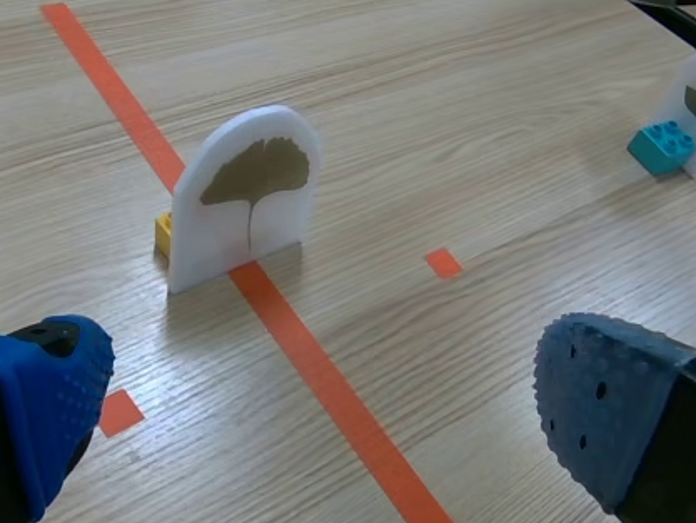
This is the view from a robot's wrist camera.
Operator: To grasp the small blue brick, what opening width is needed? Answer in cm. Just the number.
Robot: 3.7
